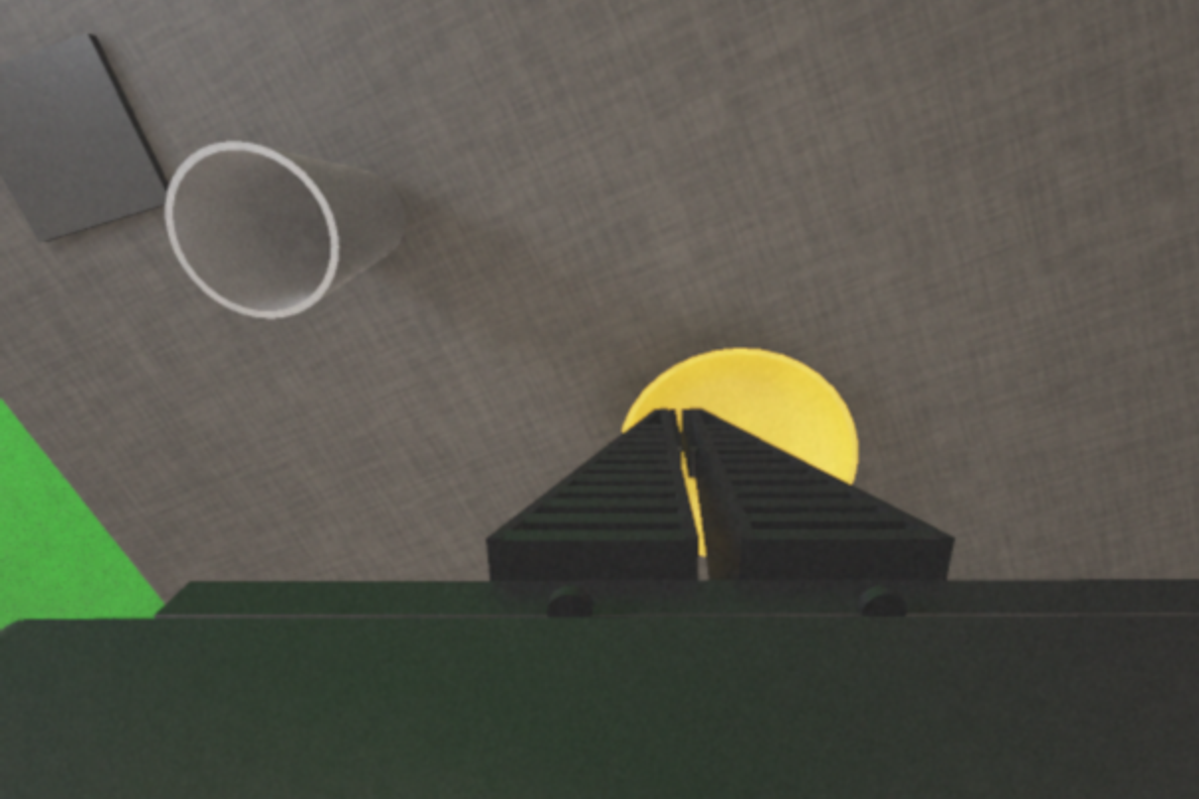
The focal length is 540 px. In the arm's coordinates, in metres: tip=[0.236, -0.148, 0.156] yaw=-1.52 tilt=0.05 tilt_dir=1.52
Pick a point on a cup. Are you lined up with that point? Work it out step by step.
Cup: at (276, 225)
Going straight down, the gripper lands at: (667, 264)
Error right in the picture ≈ -0.205 m
Error up in the picture ≈ 0.025 m
Picture right, in the arm's axes = (cos(yaw), sin(yaw)) = (cos(-1.52), sin(-1.52)) = (0.051, -0.999)
Picture up, in the arm's axes = (-sin(yaw), cos(yaw)) = (0.999, 0.051)
Move = error right × picture right + error up × picture up = -0.205 × (0.051, -0.999) + 0.025 × (0.999, 0.051) = (0.015, 0.206) m
New position = tip + move = (0.236, -0.148) + (0.015, 0.206) = (0.251, 0.058) m
Distance to move = √(0.015² + 0.206²) = 0.207 m
Lined up (within 0.02 m)? 0.207 ≥ 0.02, so no
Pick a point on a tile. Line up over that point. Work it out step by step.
Tile: at (74, 141)
Going straight down, the gripper lands at: (667, 264)
Error right in the picture ≈ -0.335 m
Error up in the picture ≈ 0.068 m
Picture right, in the arm's axes = (cos(yaw), sin(yaw)) = (cos(-1.52), sin(-1.52)) = (0.051, -0.999)
Picture up, in the arm's axes = (-sin(yaw), cos(yaw)) = (0.999, 0.051)
Move = error right × picture right + error up × picture up = -0.335 × (0.051, -0.999) + 0.068 × (0.999, 0.051) = (0.051, 0.338) m
New position = tip + move = (0.236, -0.148) + (0.051, 0.338) = (0.287, 0.190) m
Distance to move = √(0.051² + 0.338²) = 0.342 m
Lined up already (within 0.02 m)? 0.342 ≥ 0.02, so no
